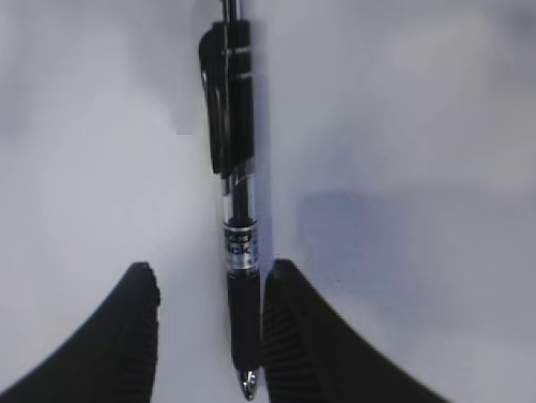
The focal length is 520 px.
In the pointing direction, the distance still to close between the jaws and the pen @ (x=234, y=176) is 2 in.
